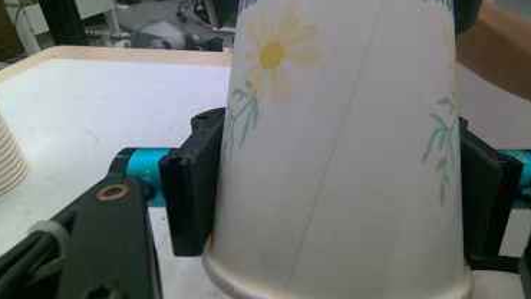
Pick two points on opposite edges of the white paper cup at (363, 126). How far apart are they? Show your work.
True size ≈ 5.7 cm
Opposite edges: (224, 126), (458, 126)
Size in pixels = 458 - 224 = 234 px
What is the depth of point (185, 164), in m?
0.073
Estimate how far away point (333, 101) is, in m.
0.065
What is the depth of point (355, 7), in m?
0.064
